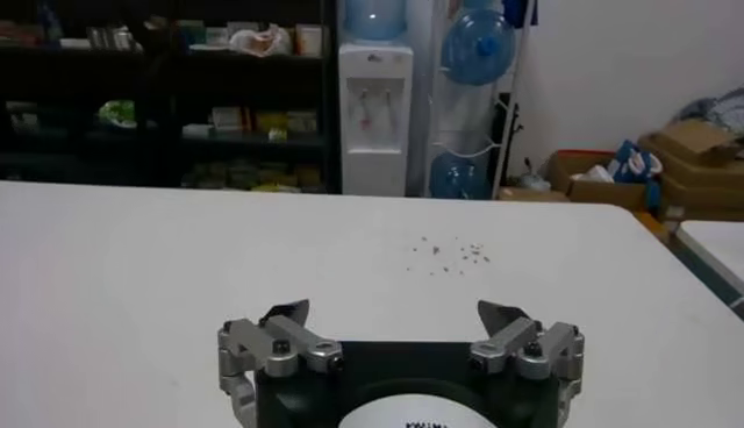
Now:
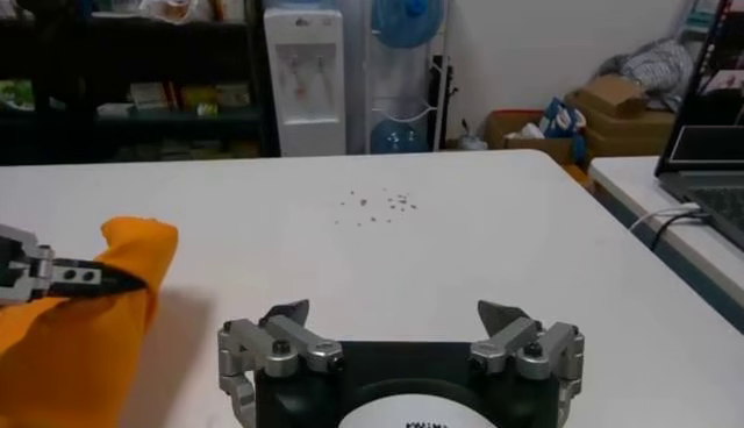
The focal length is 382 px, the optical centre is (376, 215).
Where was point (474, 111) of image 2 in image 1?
[539, 149]
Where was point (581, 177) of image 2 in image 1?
[654, 226]
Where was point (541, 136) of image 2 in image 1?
[610, 180]
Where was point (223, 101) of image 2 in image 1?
[292, 127]
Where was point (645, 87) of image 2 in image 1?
[735, 135]
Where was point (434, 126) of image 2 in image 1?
[495, 163]
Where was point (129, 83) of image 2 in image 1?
[212, 106]
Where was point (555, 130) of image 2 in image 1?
[626, 175]
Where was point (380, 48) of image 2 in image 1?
[447, 83]
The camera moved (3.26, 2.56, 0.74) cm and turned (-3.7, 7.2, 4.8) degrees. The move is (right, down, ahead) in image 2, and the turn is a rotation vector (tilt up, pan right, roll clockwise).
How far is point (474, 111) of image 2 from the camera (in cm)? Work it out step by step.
In image 1: (539, 149)
Lens distortion: small
Corrected for the turn = (539, 149) rotated by (3.7, -7.2, -4.8) degrees = (480, 116)
Parallax in x = 480 - 474 = 6 px, too small to triangulate
Estimated depth: about 214.5 cm
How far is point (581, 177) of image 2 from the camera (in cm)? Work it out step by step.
In image 1: (654, 226)
Lens distortion: small
Corrected for the turn = (654, 226) rotated by (3.7, -7.2, -4.8) degrees = (586, 182)
Parallax in x = 586 - 581 = 5 px, too small to triangulate
Estimated depth: about 184.1 cm
